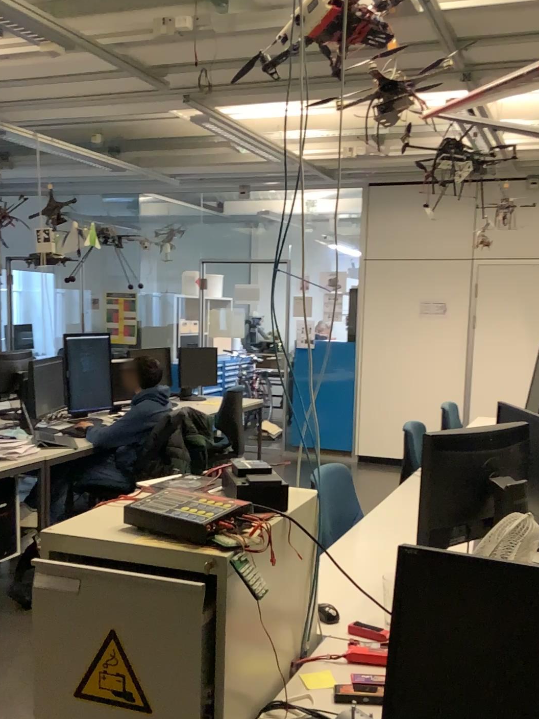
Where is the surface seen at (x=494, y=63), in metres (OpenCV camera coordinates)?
(1.03, -1.35, 3.78)

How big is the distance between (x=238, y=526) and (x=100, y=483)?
118 inches

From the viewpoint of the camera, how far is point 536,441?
2.50 m

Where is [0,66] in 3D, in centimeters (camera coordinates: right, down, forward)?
(-148, -161, 458)

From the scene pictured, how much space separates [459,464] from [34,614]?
1309 mm

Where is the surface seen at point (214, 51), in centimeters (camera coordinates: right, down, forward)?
(-27, -152, 410)

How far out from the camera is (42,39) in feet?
12.5

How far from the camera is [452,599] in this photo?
1.34 m

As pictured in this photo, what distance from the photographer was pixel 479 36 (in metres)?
3.72

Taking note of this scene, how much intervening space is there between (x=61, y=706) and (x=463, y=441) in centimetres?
135

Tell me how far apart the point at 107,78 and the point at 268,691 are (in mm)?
3781

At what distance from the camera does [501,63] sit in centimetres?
375

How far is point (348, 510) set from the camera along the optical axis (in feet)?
10.6

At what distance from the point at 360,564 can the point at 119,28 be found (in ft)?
9.55

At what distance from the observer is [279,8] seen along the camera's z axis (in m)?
3.80

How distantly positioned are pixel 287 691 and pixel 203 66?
11.0ft

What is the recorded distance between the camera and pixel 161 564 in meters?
1.51

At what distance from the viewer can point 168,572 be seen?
4.92 ft
